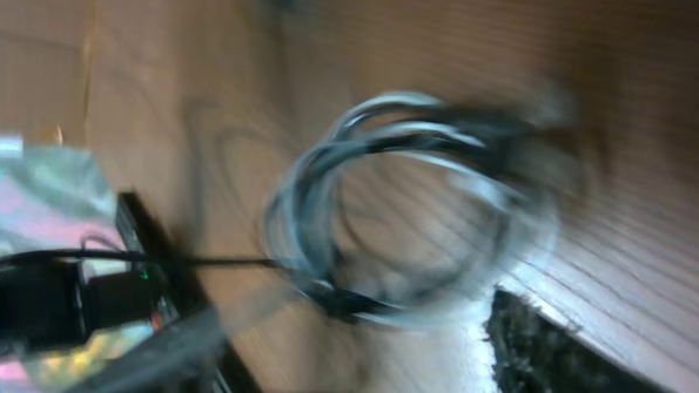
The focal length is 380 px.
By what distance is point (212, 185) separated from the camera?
374mm

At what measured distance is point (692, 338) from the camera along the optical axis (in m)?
0.125

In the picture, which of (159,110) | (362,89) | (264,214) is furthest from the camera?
(159,110)

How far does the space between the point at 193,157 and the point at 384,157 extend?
26.7 cm

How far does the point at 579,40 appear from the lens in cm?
14.5

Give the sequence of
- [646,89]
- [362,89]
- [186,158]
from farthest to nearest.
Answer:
[186,158]
[362,89]
[646,89]

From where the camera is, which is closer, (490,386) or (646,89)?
(646,89)

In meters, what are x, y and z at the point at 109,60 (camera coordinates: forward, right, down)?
(0.649, -0.415, -0.236)

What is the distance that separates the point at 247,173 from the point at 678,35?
0.918 feet

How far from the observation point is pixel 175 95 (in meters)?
0.436

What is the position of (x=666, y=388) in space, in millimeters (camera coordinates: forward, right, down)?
(130, 108, 65)

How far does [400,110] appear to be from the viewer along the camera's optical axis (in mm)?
207

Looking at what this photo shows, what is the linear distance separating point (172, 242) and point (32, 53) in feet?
1.939

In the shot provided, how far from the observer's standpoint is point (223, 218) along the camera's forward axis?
1.173ft

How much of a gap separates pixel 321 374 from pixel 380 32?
224 mm

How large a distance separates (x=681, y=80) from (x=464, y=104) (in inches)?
3.04

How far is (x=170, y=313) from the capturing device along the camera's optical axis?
393 mm

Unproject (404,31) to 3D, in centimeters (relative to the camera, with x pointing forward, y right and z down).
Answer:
(20.3, 2.9, -8.8)

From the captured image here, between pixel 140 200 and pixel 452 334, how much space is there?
508mm

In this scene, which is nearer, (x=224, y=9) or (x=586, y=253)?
(x=586, y=253)

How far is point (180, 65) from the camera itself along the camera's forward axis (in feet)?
1.393

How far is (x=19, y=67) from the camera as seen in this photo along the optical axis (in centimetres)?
72.7

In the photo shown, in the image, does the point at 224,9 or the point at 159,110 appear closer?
the point at 224,9
